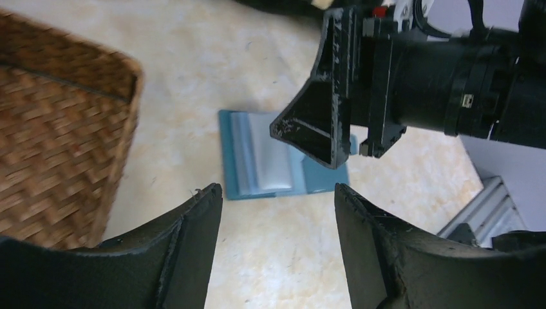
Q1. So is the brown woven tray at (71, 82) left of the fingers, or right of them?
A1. Left

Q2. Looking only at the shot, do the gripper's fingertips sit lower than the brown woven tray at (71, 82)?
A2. Yes

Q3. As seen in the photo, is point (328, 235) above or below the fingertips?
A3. Below

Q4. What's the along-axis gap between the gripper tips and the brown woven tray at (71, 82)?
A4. 125mm

